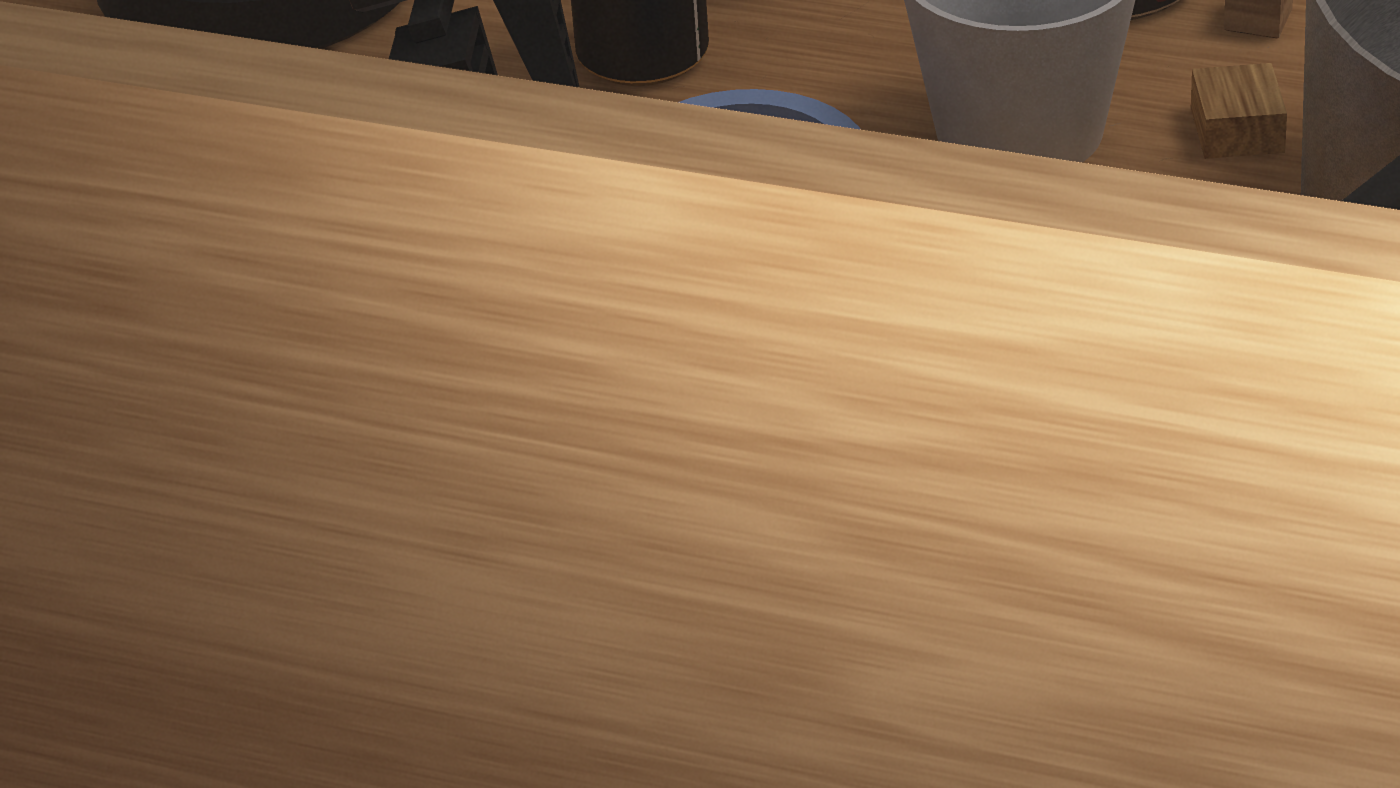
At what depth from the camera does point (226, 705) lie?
77.2 centimetres

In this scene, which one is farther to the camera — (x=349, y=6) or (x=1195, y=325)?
(x=349, y=6)

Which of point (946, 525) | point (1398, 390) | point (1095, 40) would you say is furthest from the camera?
point (1095, 40)

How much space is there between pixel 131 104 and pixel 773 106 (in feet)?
2.289

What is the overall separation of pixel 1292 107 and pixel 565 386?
74.8 cm

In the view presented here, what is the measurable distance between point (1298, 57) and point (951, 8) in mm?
142

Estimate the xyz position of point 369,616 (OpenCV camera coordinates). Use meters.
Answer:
(-0.068, 0.046, 0.739)

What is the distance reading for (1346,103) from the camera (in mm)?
1218

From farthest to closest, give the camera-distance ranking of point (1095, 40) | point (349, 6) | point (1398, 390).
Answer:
point (349, 6) > point (1095, 40) > point (1398, 390)

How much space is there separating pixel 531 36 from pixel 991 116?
1.099 ft

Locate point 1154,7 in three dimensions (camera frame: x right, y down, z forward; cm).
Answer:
(18.0, -15.3, 142.4)

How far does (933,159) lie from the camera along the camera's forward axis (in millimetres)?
636

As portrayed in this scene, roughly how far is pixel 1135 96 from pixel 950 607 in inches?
28.81

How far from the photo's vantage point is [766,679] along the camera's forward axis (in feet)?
2.335

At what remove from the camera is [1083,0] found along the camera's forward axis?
136.6cm

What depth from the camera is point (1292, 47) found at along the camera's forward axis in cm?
140.7

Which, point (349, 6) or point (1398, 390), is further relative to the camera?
point (349, 6)

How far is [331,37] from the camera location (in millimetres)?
1441

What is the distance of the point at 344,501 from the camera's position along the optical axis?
0.720 metres

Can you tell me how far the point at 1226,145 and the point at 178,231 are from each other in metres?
0.727

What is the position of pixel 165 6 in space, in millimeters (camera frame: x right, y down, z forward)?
(-212, -154, 1428)

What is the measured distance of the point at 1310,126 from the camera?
1.260m

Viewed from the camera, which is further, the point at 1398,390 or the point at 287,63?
the point at 287,63
